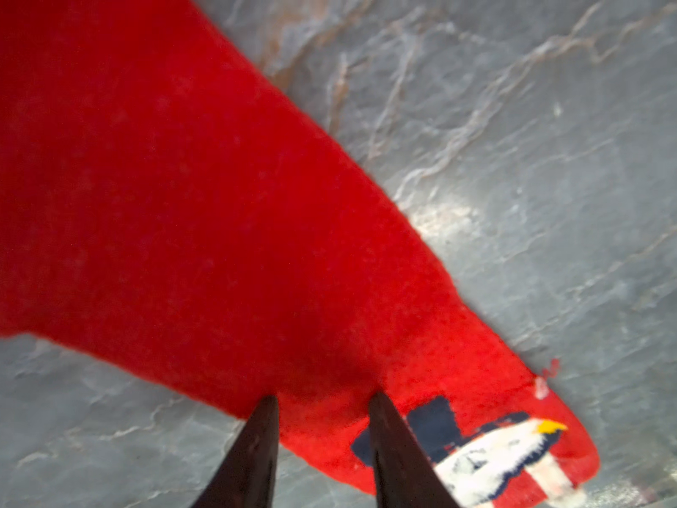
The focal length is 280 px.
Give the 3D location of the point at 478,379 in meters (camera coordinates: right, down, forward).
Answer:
(0.049, 0.041, 0.105)

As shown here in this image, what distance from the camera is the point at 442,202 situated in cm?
7.3

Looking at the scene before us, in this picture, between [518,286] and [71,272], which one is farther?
[518,286]

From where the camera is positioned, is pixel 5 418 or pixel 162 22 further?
pixel 5 418

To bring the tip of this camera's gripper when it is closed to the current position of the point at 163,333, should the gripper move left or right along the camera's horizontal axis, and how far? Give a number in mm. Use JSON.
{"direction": "left", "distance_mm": 40}

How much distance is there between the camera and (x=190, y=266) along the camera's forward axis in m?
0.07

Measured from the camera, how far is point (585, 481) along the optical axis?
166 millimetres

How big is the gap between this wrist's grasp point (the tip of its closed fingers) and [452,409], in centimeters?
5.1

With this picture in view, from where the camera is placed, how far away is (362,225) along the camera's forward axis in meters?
0.07

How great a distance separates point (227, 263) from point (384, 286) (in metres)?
0.04

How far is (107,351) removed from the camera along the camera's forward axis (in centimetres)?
7.3

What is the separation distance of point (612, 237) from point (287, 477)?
0.454ft

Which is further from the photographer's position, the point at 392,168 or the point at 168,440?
the point at 168,440

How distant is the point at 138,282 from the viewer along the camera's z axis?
6.6 centimetres

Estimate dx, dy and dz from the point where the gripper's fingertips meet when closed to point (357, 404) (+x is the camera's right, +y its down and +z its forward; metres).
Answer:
(0.013, -0.002, 0.001)

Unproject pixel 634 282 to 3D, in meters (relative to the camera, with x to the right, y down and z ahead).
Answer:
(0.096, 0.008, 0.100)

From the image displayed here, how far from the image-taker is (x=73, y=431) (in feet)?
0.28

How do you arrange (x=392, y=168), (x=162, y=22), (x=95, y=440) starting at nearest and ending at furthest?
(x=162, y=22) → (x=392, y=168) → (x=95, y=440)

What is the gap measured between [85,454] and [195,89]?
11.7 cm

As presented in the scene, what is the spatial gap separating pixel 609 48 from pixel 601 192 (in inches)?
1.29

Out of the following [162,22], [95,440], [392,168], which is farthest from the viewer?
[95,440]

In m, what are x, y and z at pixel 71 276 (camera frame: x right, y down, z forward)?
(-0.062, 0.005, 0.062)

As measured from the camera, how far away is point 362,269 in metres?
0.08

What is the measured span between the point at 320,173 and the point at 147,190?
37 mm

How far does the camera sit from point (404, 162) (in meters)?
0.07

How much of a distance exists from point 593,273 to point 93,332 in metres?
0.14

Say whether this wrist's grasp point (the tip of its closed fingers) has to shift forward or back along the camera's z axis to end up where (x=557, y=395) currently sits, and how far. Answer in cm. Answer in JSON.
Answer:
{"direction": "forward", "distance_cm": 2.8}
